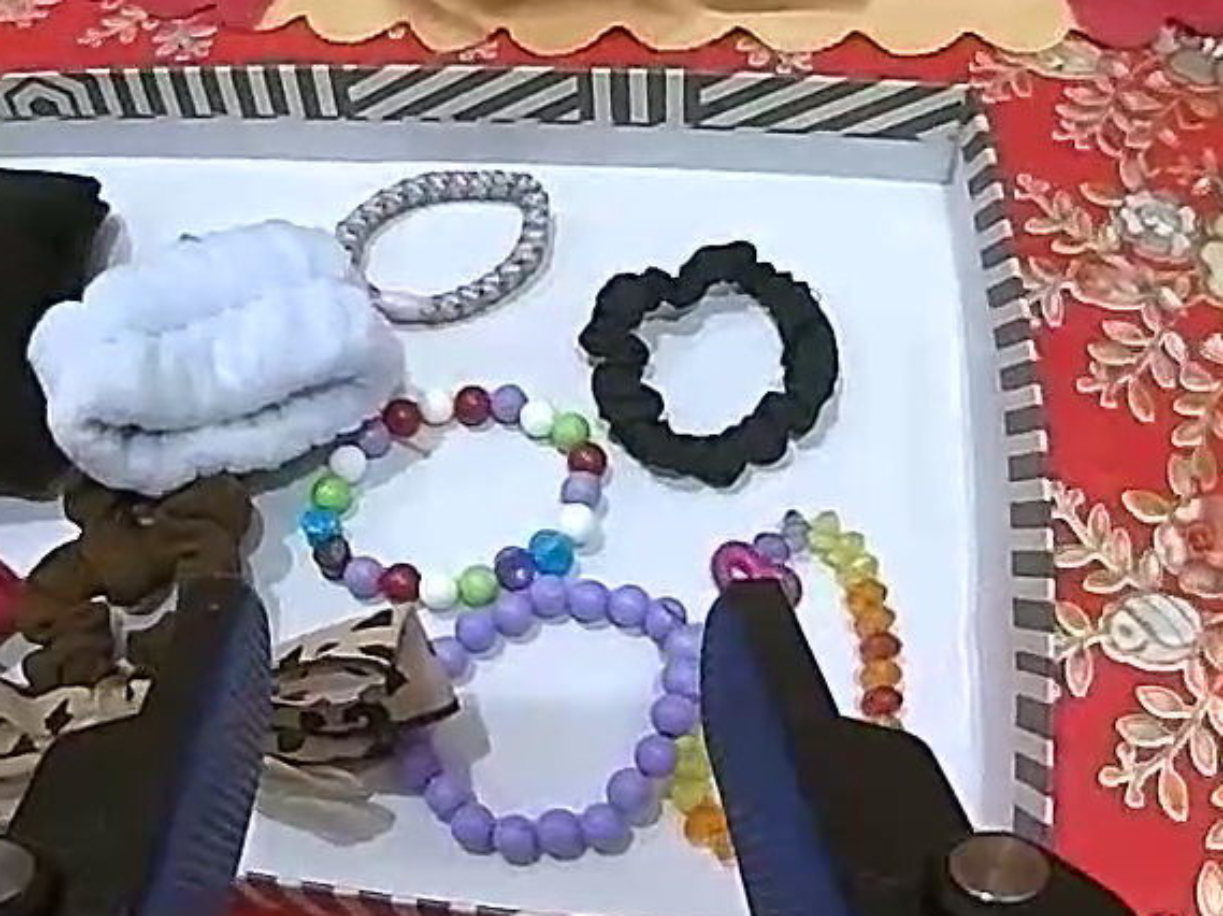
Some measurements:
What's the grasp width for the black scrunchie @ [637, 295]?
1. 3.6 in
2. 2.5 in
3. 1.8 in
2
